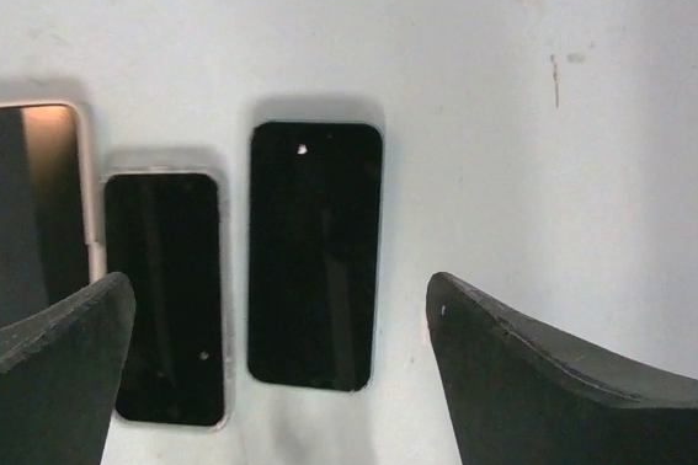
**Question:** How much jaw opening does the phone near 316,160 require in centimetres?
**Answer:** about 6.9 centimeters

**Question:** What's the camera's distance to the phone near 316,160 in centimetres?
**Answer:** about 27.9 centimeters

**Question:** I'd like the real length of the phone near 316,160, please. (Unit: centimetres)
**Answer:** about 14.4 centimeters

